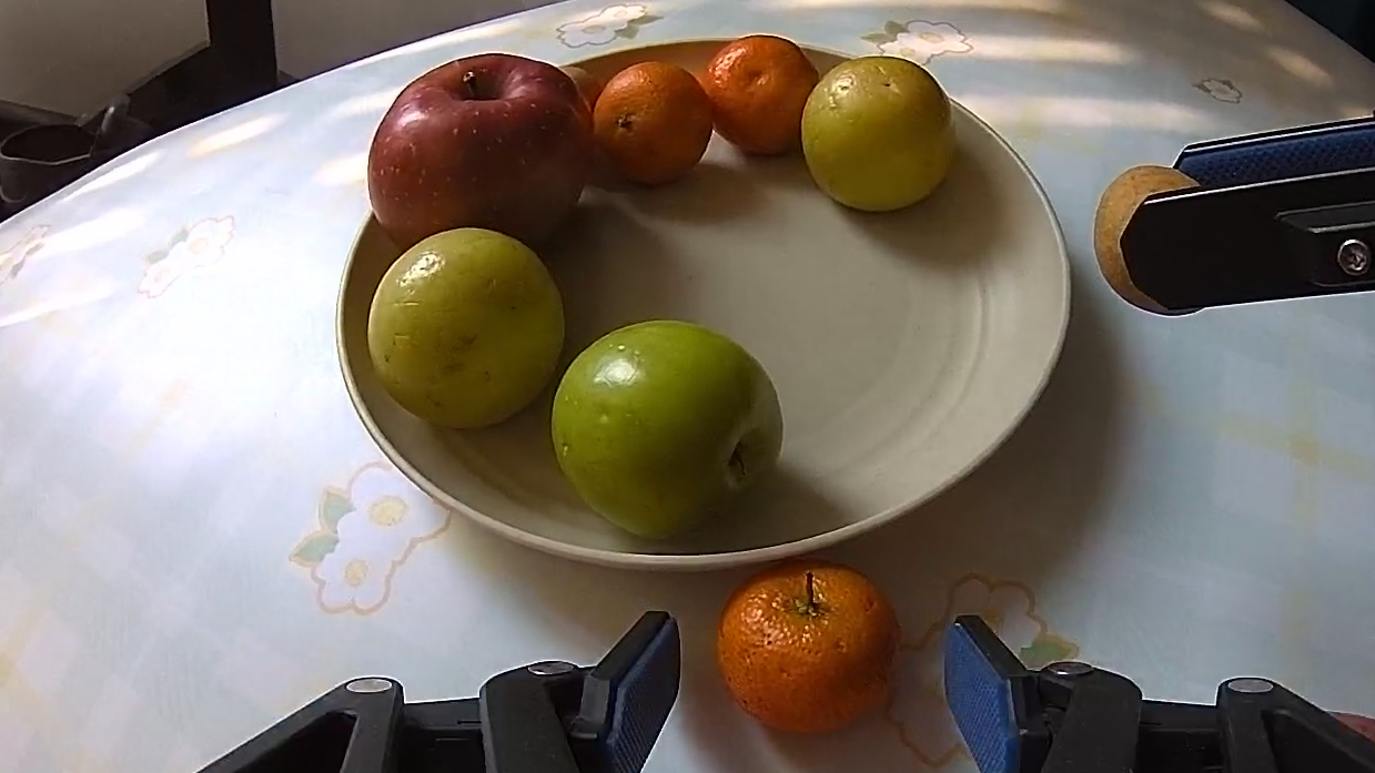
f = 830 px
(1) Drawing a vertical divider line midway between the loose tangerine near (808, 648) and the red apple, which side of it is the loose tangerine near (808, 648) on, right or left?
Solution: right
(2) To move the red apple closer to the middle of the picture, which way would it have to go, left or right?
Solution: right
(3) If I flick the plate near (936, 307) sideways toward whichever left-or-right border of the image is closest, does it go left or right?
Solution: right
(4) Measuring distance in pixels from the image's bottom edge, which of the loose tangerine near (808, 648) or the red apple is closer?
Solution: the loose tangerine
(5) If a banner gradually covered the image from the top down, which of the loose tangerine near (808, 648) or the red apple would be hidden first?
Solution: the red apple
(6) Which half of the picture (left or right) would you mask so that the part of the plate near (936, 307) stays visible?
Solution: left
